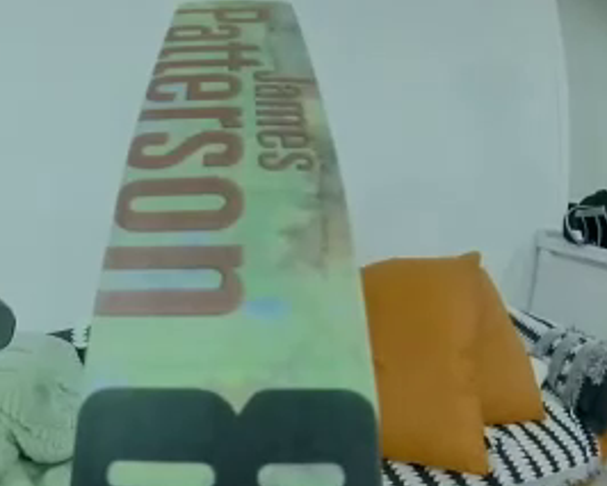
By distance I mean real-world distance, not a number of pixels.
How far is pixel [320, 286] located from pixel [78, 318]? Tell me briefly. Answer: It comes to 1.026 m.
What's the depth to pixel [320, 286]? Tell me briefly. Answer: Depth: 0.068 m.
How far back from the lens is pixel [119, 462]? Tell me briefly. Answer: Depth: 0.041 m.
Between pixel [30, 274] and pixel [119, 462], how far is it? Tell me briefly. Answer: About 1.046 m.
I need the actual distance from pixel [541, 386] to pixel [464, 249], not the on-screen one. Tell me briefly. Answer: Roughly 0.564 m in a straight line.
